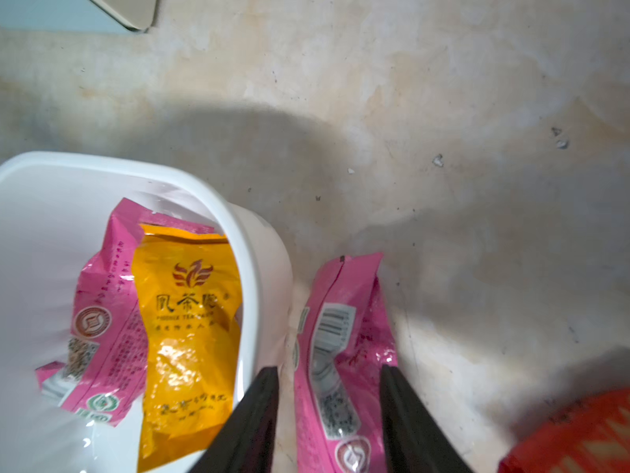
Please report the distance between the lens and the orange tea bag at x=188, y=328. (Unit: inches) approx. 4.3 inches
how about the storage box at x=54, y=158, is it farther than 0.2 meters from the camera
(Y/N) N
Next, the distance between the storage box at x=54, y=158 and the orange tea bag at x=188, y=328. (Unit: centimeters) approx. 8.9 centimeters
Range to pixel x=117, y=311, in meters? approx. 0.133 meters
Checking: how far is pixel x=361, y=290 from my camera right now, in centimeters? approx. 10.8 centimeters
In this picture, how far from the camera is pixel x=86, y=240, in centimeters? approx. 15.4 centimeters
